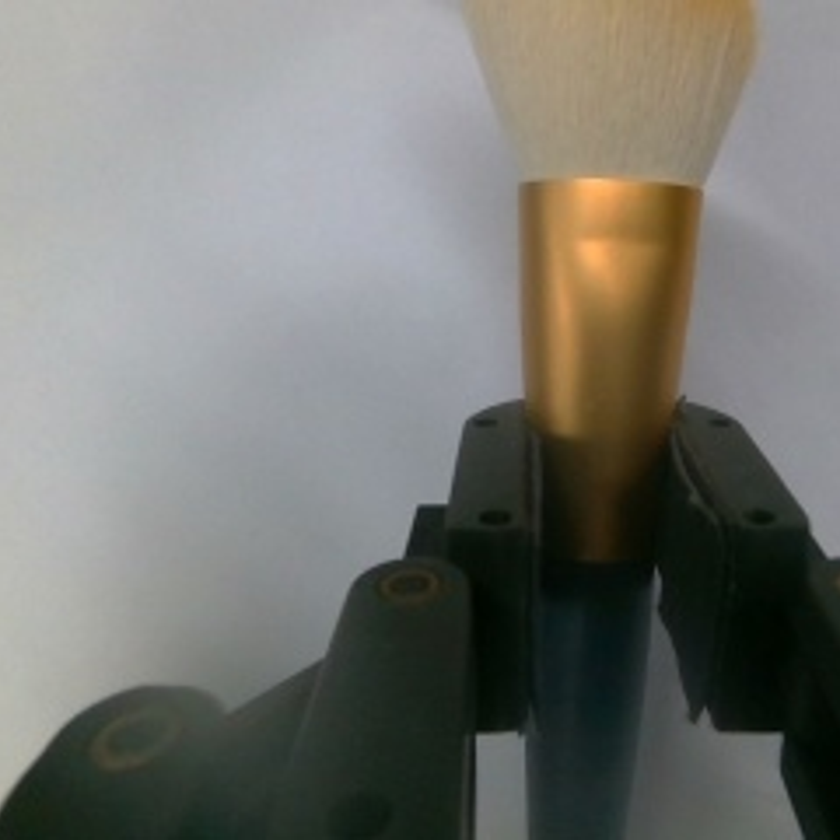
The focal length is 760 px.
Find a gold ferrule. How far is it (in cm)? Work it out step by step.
Pixel: (607, 229)
Opposite edges: (612, 180), (612, 561)
Size in pixels = 561 - 180 = 381 px
Physical size ≈ 4.0 cm
Distance from the camera = focal length · physical size / size in pixels = 760 · 4.0 / 381 = 8.0 cm
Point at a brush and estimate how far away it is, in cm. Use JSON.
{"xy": [617, 75], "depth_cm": 7.4}
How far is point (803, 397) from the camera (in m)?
0.129
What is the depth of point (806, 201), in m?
0.130
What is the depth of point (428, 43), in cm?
13.9
